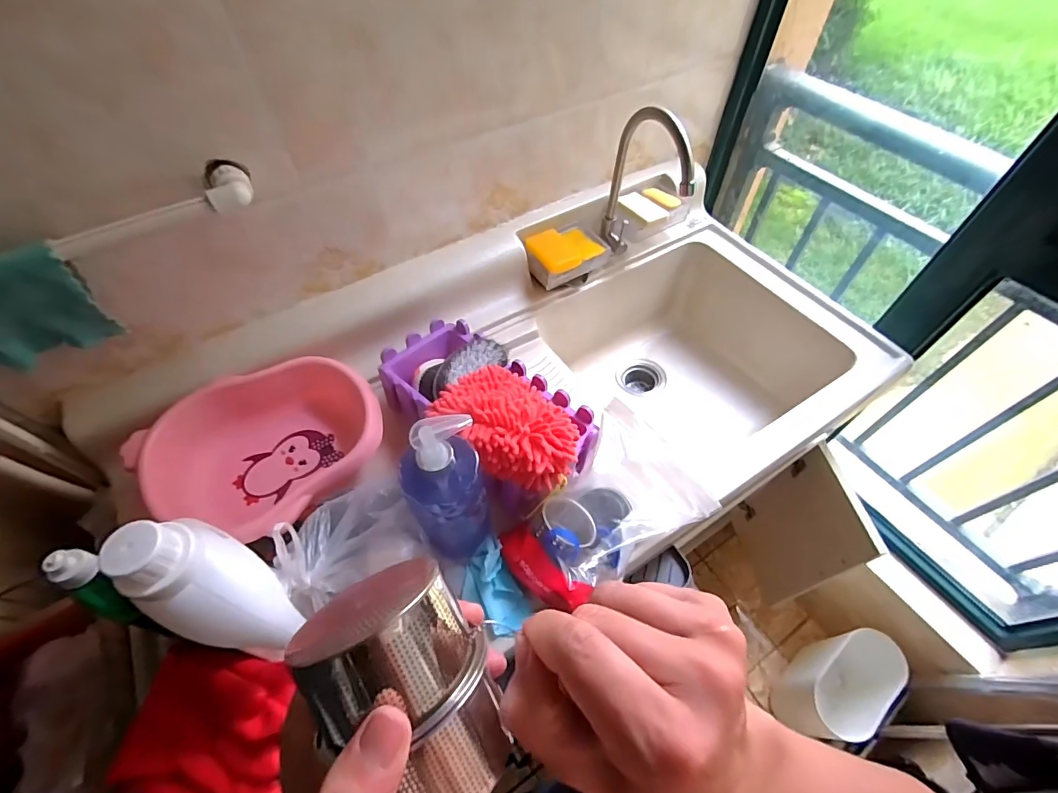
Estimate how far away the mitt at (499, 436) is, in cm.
57.8
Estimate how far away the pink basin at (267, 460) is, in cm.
64.1
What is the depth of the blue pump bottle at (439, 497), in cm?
51.1
